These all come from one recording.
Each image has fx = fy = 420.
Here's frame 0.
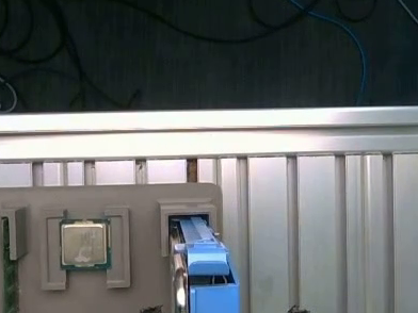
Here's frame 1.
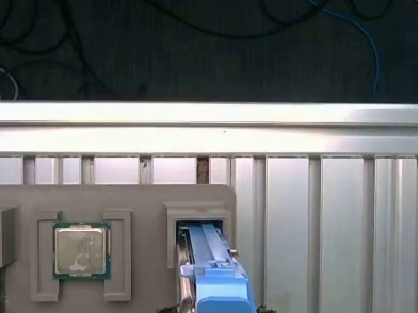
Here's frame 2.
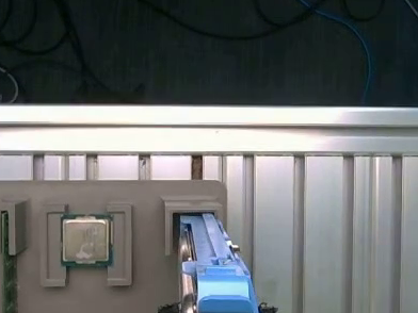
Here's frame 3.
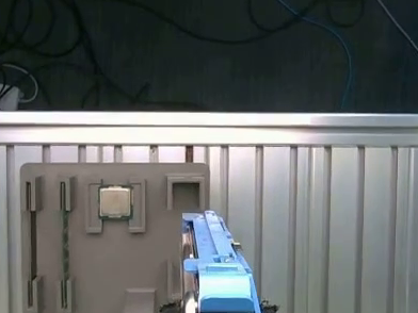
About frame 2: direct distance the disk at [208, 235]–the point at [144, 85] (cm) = 96.8
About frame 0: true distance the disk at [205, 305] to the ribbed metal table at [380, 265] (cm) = 22.5
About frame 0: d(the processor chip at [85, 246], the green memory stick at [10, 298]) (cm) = 6.4
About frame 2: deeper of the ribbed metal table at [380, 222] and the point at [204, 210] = ribbed metal table at [380, 222]
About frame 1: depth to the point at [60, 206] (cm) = 27.5
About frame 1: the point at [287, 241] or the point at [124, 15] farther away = point at [124, 15]
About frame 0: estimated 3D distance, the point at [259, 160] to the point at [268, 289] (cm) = 10.3
